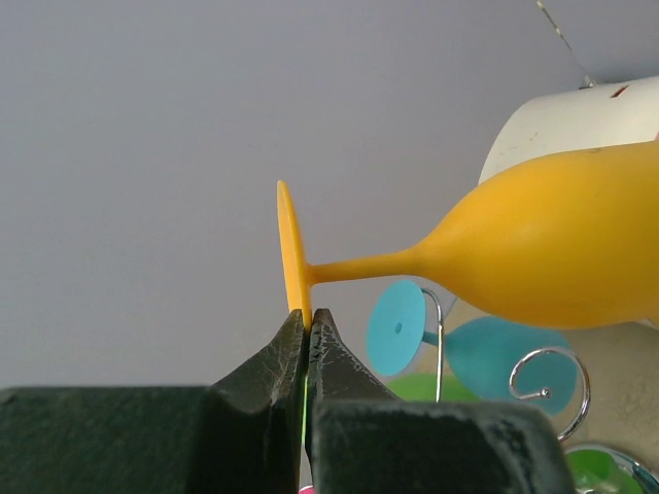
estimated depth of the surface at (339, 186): 23.1 inches
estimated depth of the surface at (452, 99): 24.6 inches
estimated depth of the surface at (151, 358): 21.5 inches
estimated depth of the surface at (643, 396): 17.6 inches
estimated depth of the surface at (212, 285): 21.7 inches
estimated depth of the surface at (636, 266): 5.5 inches
